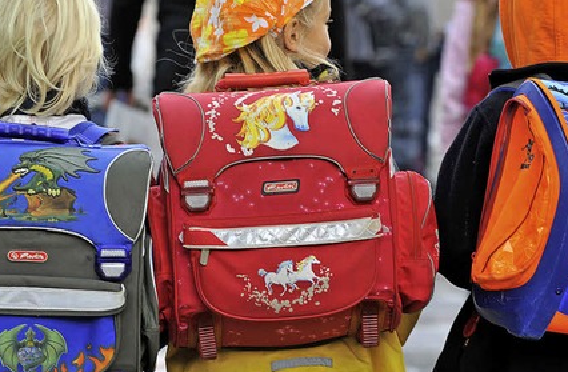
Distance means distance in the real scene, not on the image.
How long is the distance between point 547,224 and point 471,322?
618mm

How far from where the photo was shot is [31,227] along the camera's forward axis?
649cm

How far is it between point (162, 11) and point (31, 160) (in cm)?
495

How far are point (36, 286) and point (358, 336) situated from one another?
940 mm

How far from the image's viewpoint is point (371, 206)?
22.5 feet

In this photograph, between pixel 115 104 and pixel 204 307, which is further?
pixel 115 104

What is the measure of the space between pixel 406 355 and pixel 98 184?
730 centimetres

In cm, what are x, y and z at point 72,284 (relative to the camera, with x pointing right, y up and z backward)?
(-44, -20, -647)

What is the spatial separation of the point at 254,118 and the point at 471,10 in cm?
880

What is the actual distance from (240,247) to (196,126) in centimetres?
28

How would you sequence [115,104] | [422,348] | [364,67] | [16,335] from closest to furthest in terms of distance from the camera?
[16,335], [115,104], [422,348], [364,67]

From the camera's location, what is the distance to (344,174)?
6.82m

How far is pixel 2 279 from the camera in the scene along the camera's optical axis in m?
6.48

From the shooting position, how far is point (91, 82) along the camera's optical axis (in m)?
7.05

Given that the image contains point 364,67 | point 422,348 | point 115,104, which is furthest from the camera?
point 364,67

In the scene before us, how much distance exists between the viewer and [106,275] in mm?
6454

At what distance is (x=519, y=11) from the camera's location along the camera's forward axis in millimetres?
7427

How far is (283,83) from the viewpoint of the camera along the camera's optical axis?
717 centimetres

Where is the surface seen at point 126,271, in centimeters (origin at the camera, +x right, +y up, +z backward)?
(-33, -18, -649)

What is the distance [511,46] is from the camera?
7546 millimetres

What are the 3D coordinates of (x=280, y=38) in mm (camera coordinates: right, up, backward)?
(-8, 355, -7510)

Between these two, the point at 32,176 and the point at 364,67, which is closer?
the point at 32,176

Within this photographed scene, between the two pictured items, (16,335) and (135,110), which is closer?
(16,335)
